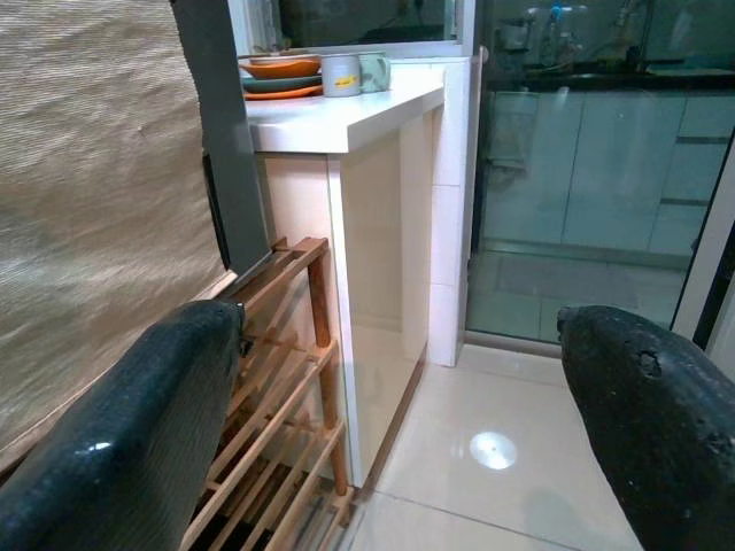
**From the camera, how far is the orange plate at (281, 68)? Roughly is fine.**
I'd estimate 36 in.

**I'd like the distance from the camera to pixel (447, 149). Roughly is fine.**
Estimated at 42 in.

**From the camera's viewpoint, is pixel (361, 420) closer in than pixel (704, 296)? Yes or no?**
Yes

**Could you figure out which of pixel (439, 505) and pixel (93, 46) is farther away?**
pixel (439, 505)

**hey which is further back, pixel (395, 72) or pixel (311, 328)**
It would be pixel (395, 72).

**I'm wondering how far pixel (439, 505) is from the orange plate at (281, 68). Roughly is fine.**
The distance is about 38 in.

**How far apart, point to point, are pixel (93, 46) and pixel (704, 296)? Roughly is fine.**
Roughly 52 in.

